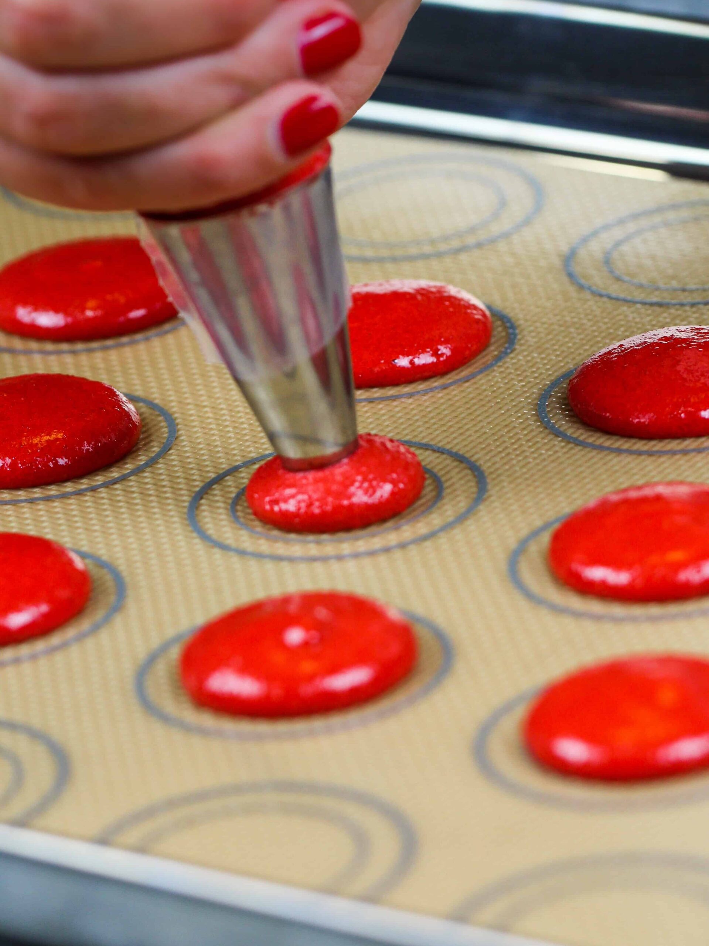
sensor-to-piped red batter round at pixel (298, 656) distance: 33.7 centimeters
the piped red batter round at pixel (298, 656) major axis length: 3.7 centimeters
